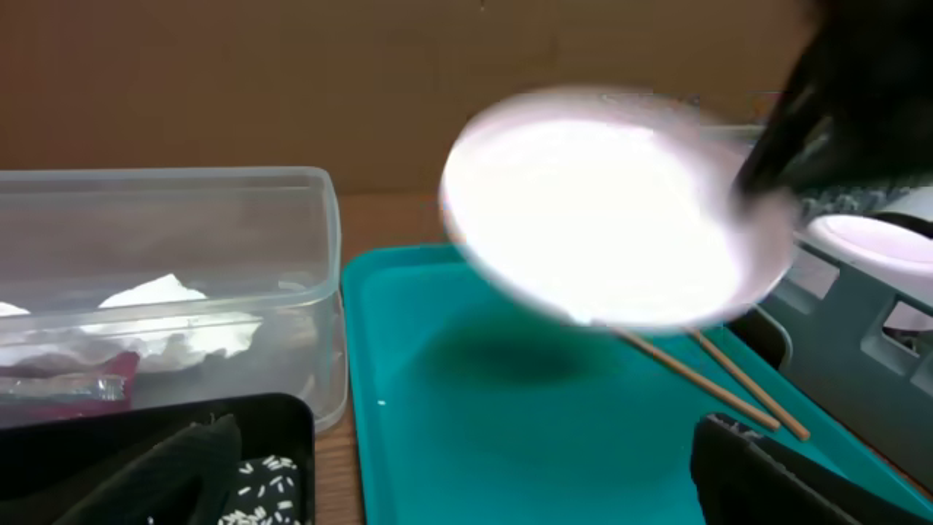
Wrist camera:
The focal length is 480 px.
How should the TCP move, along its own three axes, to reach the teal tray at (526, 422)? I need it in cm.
In the end effector's own frame, reaching the teal tray at (526, 422) takes a move of 3.8 cm right, 15.7 cm down and 16.2 cm forward.
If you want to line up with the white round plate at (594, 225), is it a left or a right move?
Right, I think.
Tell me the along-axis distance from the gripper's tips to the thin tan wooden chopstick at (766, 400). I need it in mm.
Still 191 mm.
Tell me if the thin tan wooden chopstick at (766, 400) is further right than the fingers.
Yes.
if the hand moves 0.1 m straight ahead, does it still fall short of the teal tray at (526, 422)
Yes.
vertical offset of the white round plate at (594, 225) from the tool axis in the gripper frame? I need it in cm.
In the tool frame, the vertical correction needed to align with the white round plate at (594, 225) is 2.5 cm down.
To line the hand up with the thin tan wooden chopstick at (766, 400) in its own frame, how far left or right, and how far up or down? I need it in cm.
Move the gripper 21.5 cm right and 16.5 cm down.
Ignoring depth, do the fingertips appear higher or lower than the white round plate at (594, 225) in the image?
In the image, the fingertips appear lower than the white round plate at (594, 225).
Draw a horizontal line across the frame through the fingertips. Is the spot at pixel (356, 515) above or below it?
In the frame, the spot at pixel (356, 515) is below the fingertips.
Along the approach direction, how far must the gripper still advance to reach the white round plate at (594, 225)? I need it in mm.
178 mm in the pointing direction.
